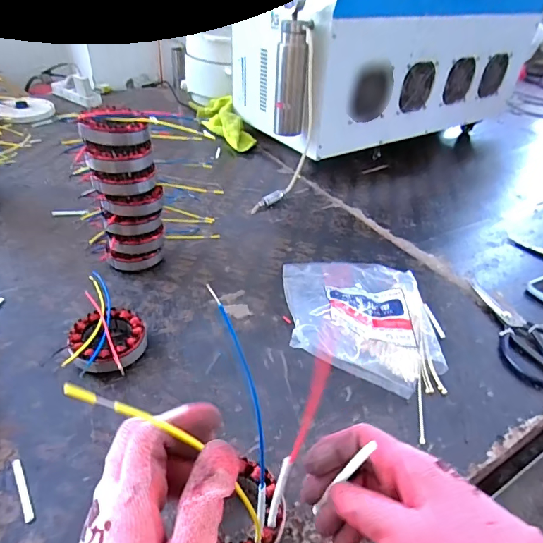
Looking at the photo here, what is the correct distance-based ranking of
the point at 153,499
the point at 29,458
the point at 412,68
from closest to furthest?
the point at 153,499, the point at 29,458, the point at 412,68

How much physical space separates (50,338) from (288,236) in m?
0.411

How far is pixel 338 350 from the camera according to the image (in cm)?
45.8

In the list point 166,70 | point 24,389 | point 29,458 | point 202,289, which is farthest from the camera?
point 166,70

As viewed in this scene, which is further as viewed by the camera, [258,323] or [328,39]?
[328,39]

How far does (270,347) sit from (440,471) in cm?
30.7

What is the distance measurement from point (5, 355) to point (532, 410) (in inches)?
24.21

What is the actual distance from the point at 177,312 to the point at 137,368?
0.342 feet

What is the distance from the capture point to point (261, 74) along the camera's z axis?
98.6 cm

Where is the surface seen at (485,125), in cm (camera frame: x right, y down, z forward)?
(65.9, -45.1, 127.2)

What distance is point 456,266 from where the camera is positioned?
69.5cm

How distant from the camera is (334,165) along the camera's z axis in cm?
101.4

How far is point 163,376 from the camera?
48.3 centimetres

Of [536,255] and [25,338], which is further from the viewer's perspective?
[536,255]

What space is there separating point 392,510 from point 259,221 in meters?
0.603

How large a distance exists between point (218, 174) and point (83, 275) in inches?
16.96

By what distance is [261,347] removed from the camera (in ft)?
1.741

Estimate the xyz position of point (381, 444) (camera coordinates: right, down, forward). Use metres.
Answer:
(0.070, 0.110, 0.262)

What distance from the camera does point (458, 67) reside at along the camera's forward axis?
1.030 meters

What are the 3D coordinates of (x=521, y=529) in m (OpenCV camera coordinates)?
(0.134, 0.139, 0.222)

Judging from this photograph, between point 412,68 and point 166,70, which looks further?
point 166,70

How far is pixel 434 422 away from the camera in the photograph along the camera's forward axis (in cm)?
45.6

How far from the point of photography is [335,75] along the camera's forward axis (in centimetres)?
83.9
